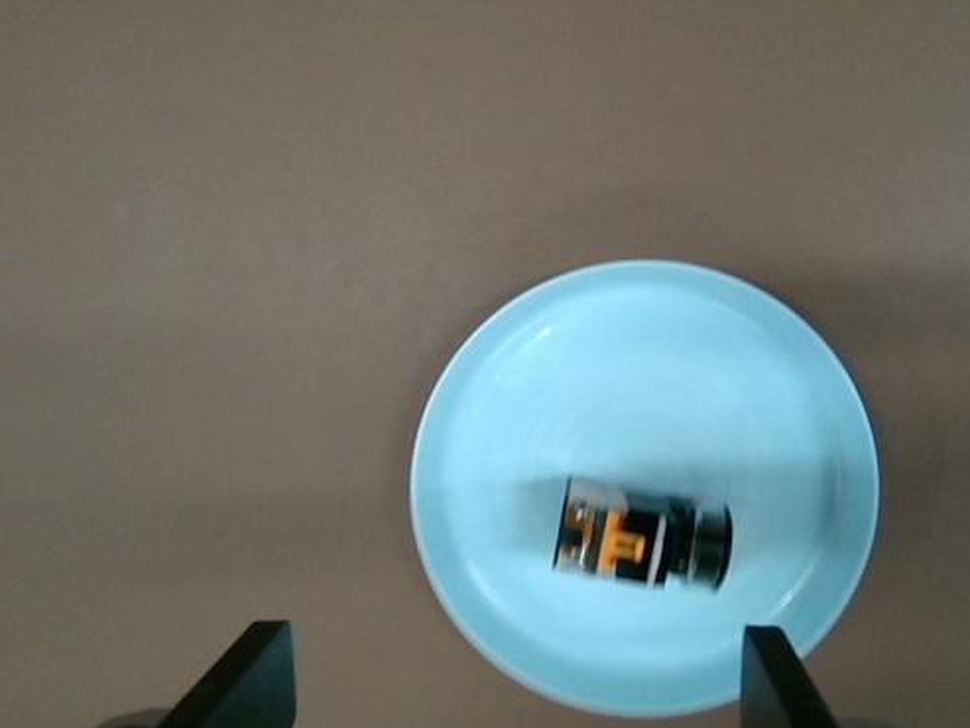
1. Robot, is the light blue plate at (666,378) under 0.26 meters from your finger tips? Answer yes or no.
Yes
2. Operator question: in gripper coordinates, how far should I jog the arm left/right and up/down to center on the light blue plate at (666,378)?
0.051 meters to the right, 0.049 meters up
